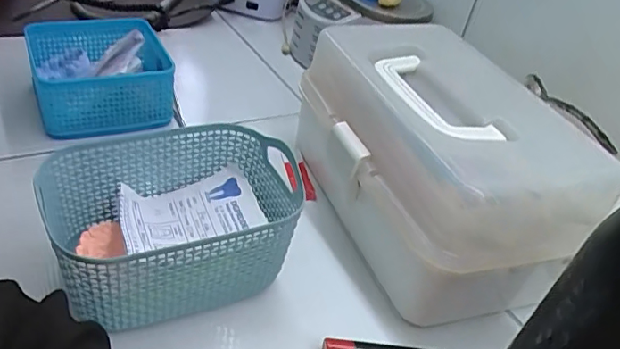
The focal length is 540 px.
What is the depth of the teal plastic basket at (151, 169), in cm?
38.4
